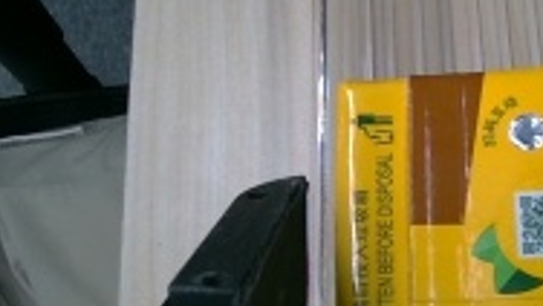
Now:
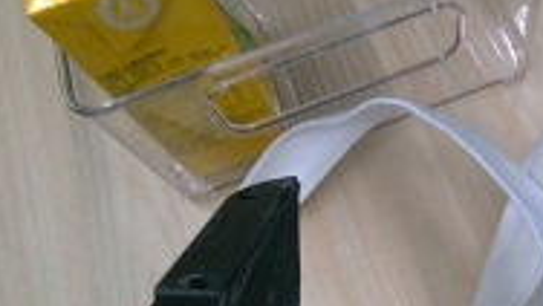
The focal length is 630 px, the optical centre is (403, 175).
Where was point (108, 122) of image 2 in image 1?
out of view
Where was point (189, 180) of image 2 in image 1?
out of view
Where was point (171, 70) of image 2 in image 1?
out of view
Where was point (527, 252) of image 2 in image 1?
out of view
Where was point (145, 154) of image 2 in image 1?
out of view
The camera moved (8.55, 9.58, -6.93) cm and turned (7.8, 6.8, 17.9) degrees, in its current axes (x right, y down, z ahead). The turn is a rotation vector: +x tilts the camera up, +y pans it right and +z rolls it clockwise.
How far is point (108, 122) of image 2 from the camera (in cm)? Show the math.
Same point in image 1: out of view, so can't triangulate
Depth ≈ 18.5 cm
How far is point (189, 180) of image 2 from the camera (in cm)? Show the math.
Same point in image 1: out of view, so can't triangulate
Depth ≈ 23.7 cm
